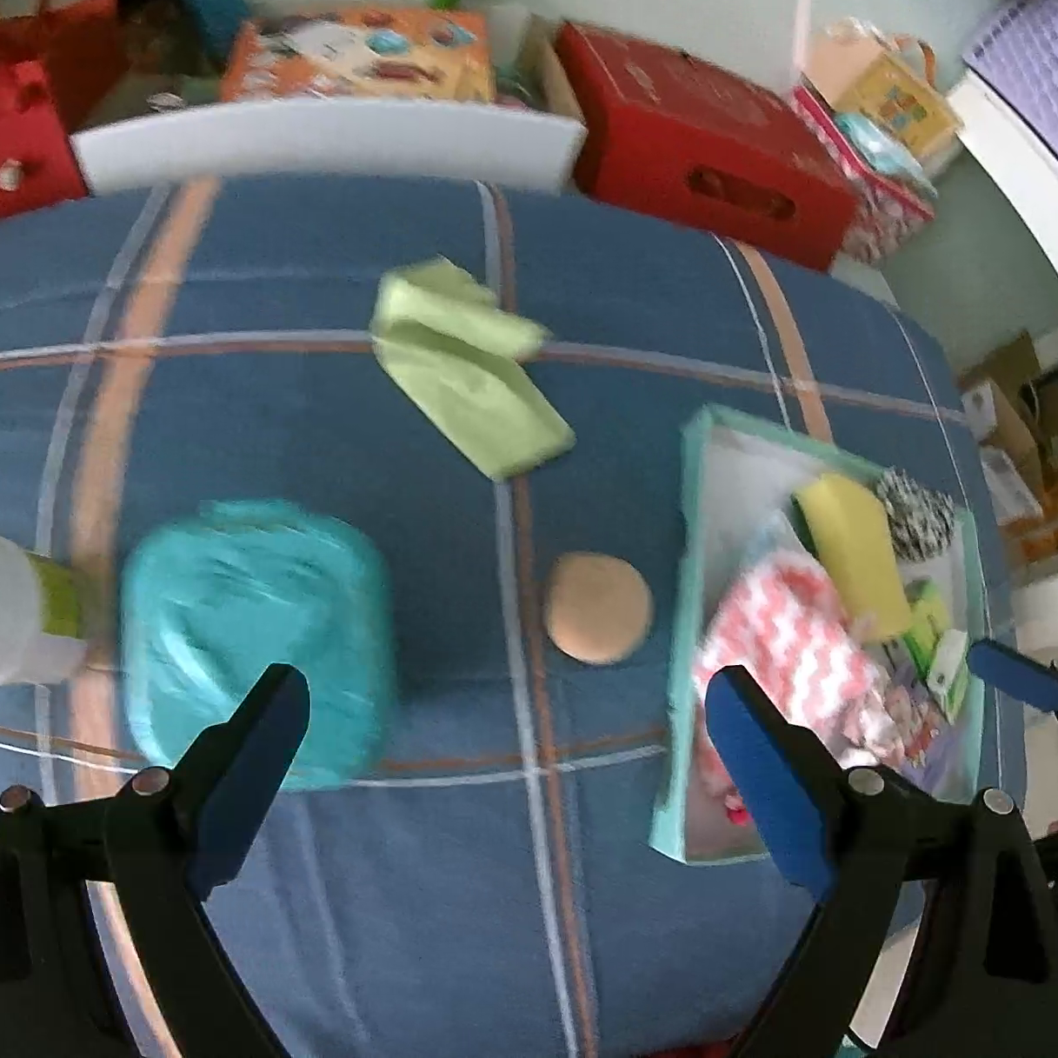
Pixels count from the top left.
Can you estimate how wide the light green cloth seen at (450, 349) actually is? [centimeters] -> approximately 6.7 centimeters
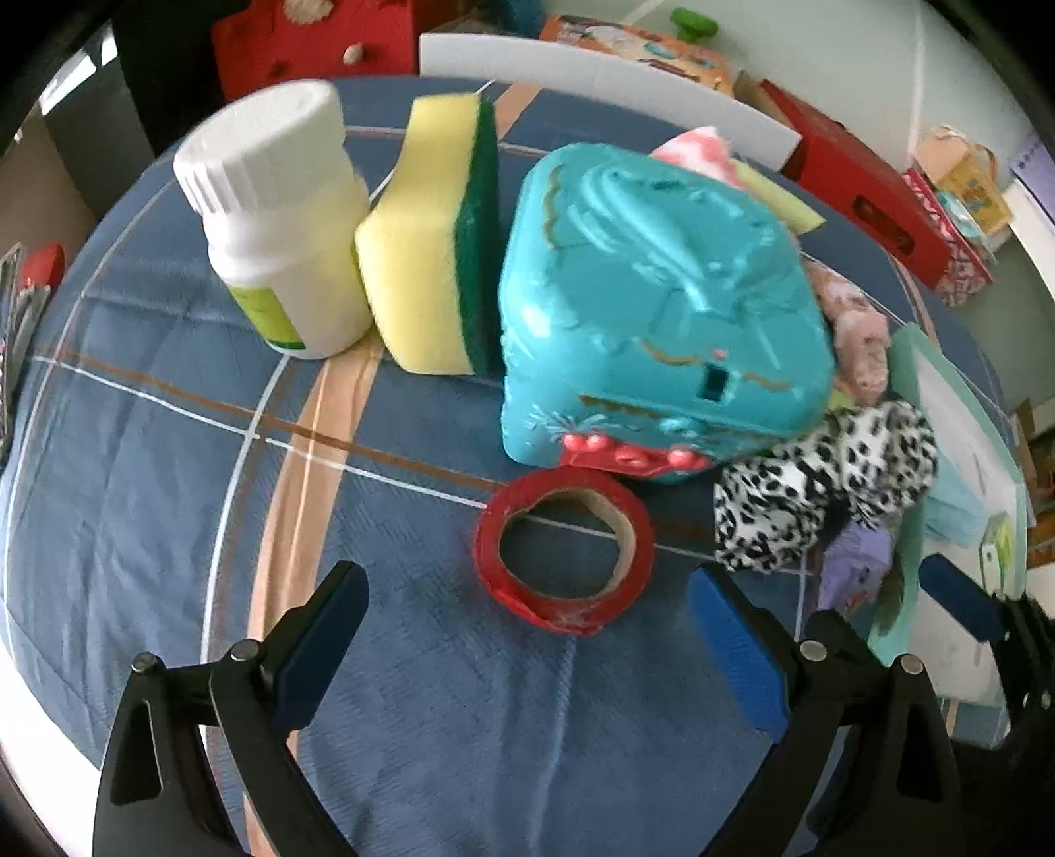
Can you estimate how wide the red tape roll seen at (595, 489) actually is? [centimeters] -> approximately 5.6 centimeters
